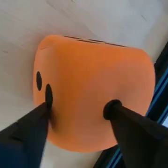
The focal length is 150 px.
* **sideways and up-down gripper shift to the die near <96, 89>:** 7 mm to the right, then 21 mm up
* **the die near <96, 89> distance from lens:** 89 mm
